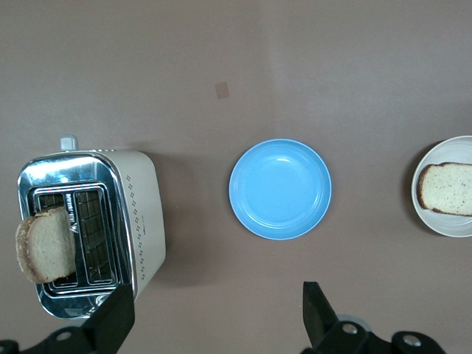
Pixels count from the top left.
Need to align with the blue plate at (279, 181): what's my horizontal and vertical correction?
9.1cm to the right and 2.5cm up to line up with the blue plate.

Report fingertip-to-toaster range.
Roughly 29.7cm.

would 56cm of forward travel leave the gripper short of the blue plate
No

